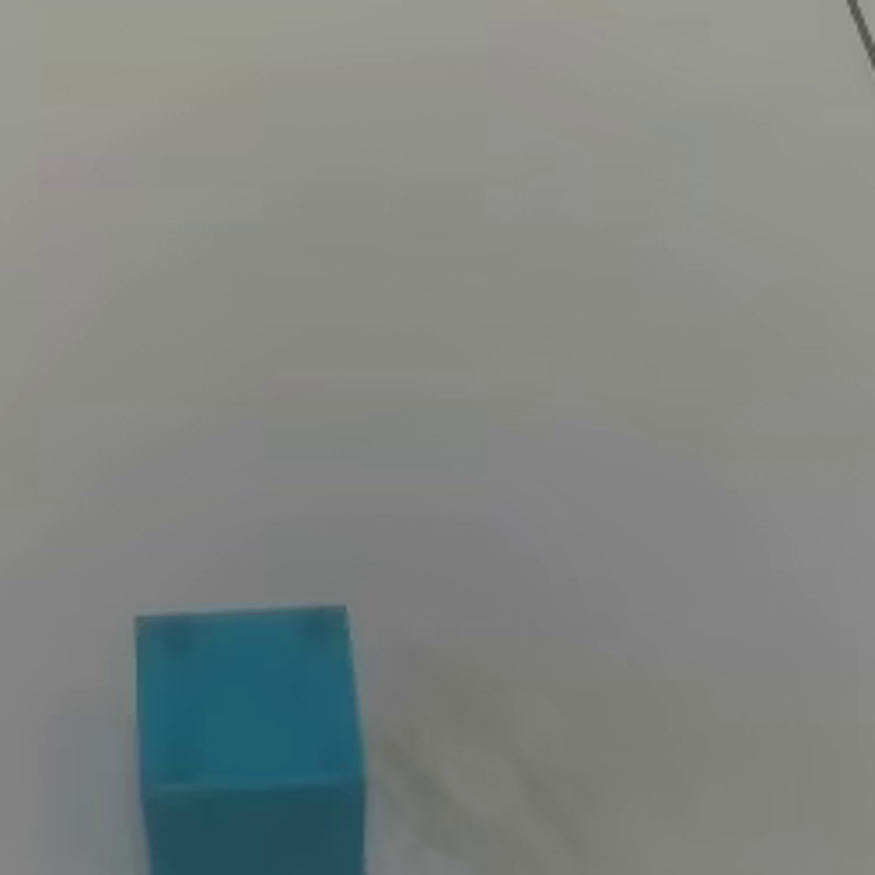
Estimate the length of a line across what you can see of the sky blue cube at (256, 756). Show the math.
True span ≈ 3.7 cm
Endpoints: (142, 765), (362, 748)
Apparent span = √((362 - 142)² + (765 - 748)²) = 221 px
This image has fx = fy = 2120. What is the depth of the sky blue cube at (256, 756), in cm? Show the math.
Depth = focal length · true span / apparent span = 2120 · 3.7 / 221 = 35.5 cm
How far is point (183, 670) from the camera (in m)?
0.372
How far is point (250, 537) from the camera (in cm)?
44.2
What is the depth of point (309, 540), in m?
0.443
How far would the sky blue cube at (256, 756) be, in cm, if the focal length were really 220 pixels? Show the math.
Depth = focal length · true span / apparent span = 220 · 3.7 / 221 = 3.7 cm
